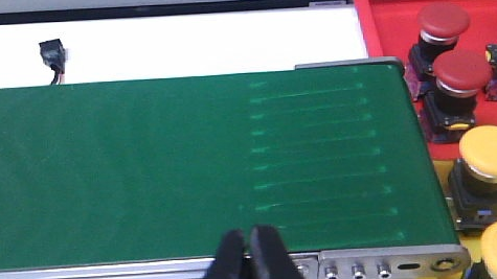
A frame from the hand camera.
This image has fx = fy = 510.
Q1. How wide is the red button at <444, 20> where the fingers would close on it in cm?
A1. About 4 centimeters

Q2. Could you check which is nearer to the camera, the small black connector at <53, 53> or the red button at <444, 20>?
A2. The red button

